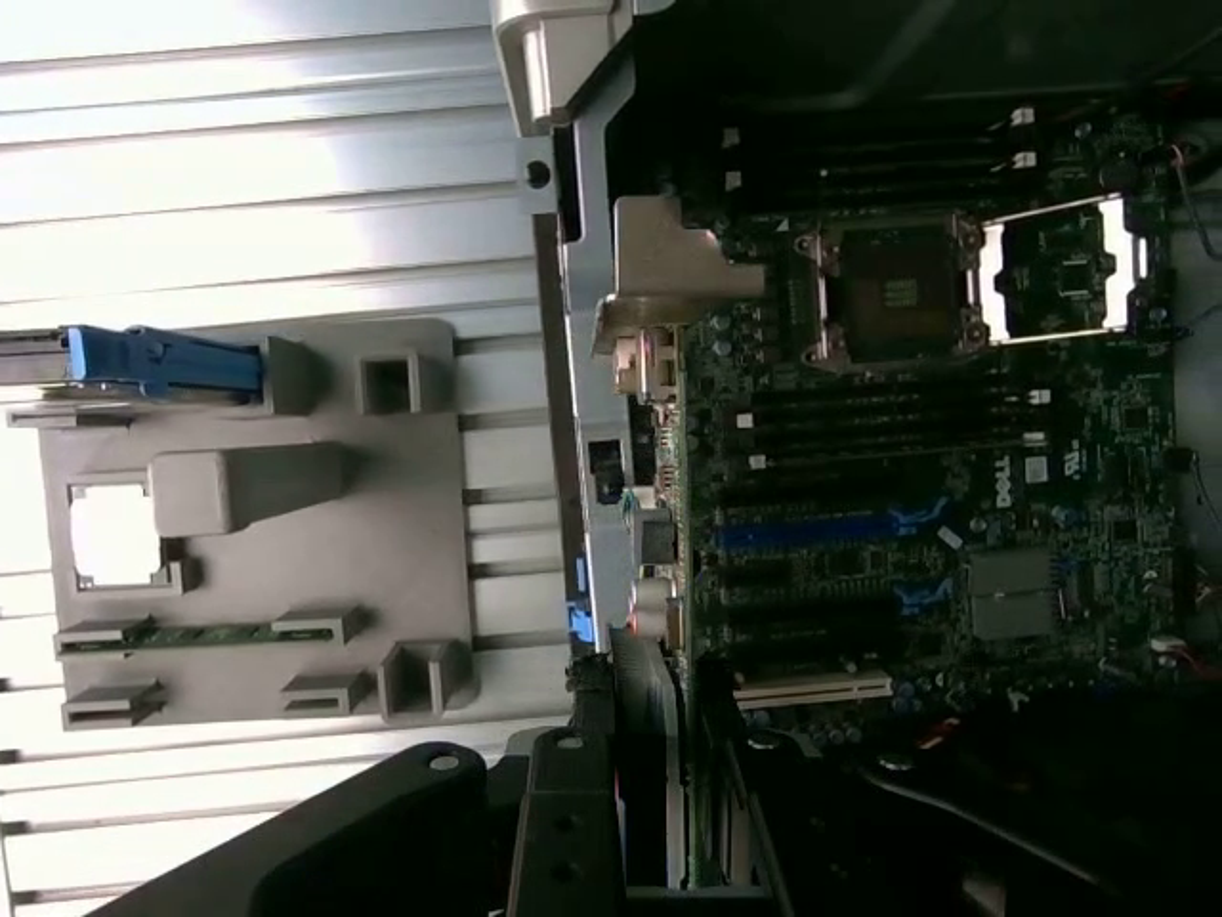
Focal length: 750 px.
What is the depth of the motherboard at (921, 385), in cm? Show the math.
True size ≈ 25.9 cm
Edges: (893, 209), (972, 703)
Apparent size = √((972 − 893)² + (703 − 209)²) = 500 px
Depth = focal length × true size / apparent size = 750 × 25.9 / 500 = 38.9 cm
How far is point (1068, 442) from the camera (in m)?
0.39
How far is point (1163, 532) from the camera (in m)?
0.39
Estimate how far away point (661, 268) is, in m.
0.13
